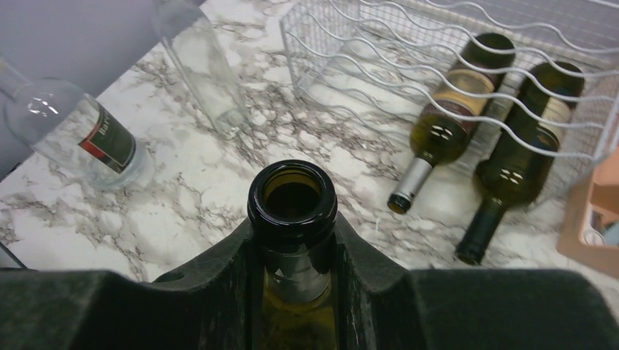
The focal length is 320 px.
**Question:** Is point (287, 194) in front of point (377, 238), as seen from the camera?
**Answer:** yes

**Question:** please estimate depth for point (552, 246)
In cm, please.
**Answer:** 38 cm

**Question:** How far off is point (221, 77) from whoever took this picture? In cm, please.
**Answer:** 40 cm

